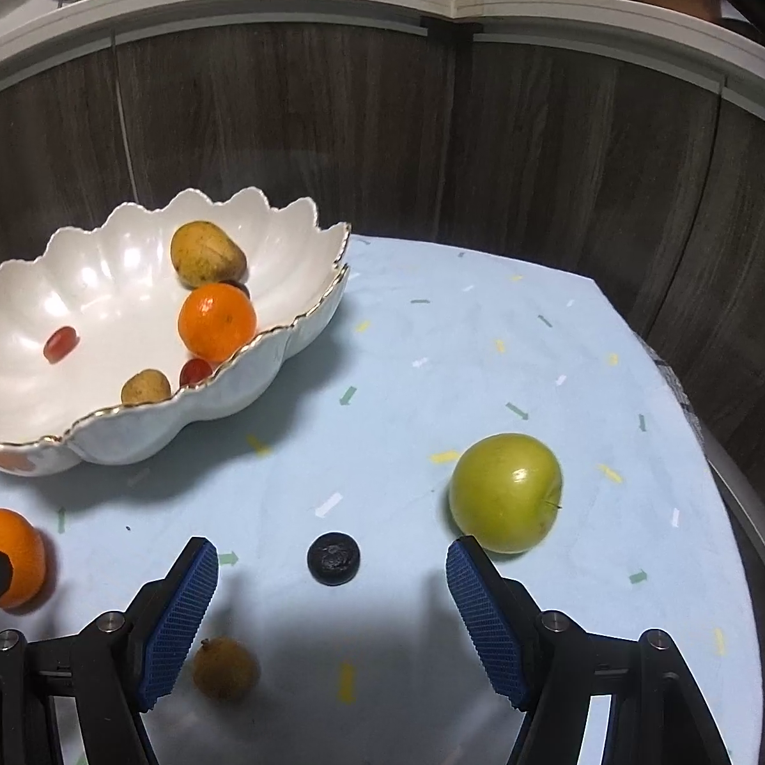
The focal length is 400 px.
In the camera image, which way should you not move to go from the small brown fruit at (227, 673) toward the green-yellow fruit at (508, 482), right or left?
Left
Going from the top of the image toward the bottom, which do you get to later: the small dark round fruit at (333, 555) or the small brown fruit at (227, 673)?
The small brown fruit
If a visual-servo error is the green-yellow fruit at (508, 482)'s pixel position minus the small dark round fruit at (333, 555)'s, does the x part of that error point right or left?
Right
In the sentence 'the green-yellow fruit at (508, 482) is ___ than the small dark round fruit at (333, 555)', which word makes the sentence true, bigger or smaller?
Bigger
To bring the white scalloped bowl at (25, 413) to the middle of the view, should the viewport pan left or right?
Left
